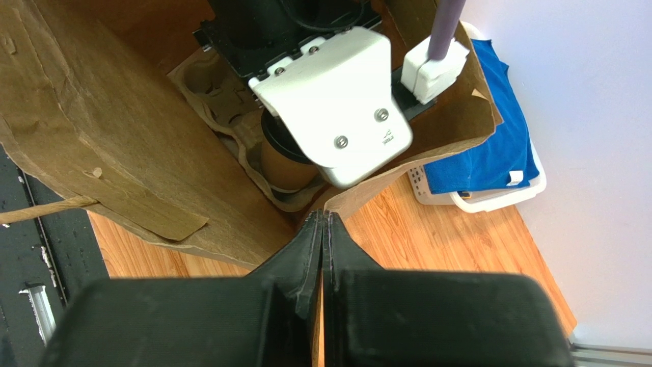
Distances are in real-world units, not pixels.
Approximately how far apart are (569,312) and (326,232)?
0.777m

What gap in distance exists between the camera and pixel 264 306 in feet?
0.115

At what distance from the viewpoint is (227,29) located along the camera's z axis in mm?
169

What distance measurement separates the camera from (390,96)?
0.431ft

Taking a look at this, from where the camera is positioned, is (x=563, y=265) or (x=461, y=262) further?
(x=563, y=265)

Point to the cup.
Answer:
(287,164)

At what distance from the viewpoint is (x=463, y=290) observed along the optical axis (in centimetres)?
3.3

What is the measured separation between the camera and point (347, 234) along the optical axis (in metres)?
0.115

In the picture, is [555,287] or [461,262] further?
[555,287]

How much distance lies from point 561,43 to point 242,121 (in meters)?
0.545

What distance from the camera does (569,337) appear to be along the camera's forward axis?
2.111ft

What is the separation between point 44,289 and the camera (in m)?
0.297

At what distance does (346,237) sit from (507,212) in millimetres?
672

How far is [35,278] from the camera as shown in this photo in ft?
0.974

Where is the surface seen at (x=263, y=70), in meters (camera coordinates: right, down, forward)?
(-0.029, -0.055, 0.160)

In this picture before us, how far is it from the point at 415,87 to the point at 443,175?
33.7cm

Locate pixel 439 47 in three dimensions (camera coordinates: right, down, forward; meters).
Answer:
(0.041, -0.047, 0.113)

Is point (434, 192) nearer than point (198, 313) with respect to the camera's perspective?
No
